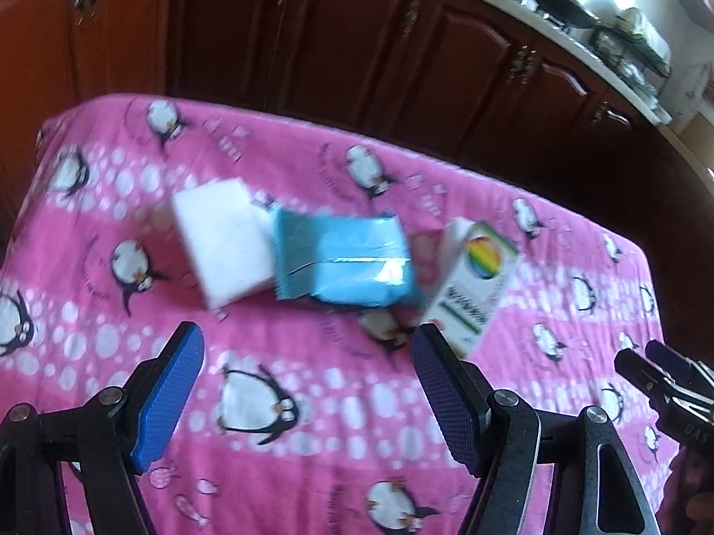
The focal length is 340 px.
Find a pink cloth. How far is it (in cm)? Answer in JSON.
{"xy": [282, 510], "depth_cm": 15.7}
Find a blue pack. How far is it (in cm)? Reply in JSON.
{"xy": [329, 259], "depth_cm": 22.8}
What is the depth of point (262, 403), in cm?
20.0
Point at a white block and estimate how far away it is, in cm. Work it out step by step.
Location: (227, 239)
Edges: (188, 254), (266, 225)
Apparent size = √((266 - 188)² + (254 - 225)²) = 83 px
Real size ≈ 6.0 cm
Distance = focal length · real size / apparent size = 340 · 6.0 / 83 = 24.6 cm
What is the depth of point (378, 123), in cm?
117.3
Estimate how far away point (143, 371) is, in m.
0.08
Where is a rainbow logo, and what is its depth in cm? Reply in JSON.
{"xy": [484, 256], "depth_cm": 24.5}
